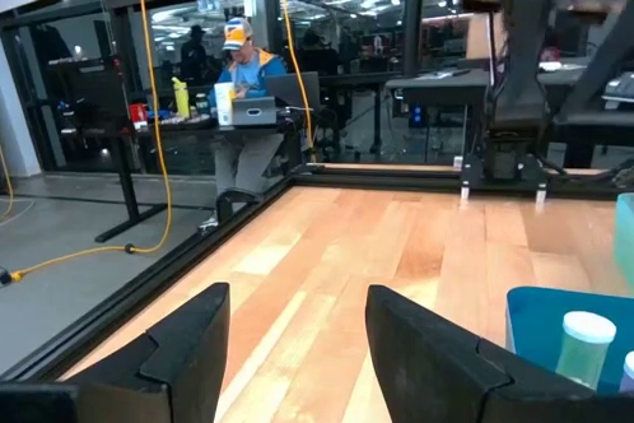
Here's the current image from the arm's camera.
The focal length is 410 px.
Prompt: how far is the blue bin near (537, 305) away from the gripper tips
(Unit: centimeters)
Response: 26.8 cm.

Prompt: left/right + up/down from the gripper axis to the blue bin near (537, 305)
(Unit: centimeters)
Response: 18.8 cm right, 9.5 cm down.

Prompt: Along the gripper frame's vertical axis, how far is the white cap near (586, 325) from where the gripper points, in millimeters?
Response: 83 mm down.

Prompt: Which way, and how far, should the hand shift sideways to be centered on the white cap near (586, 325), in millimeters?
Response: 188 mm right.

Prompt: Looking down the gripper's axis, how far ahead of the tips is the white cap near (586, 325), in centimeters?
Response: 12.1 cm.

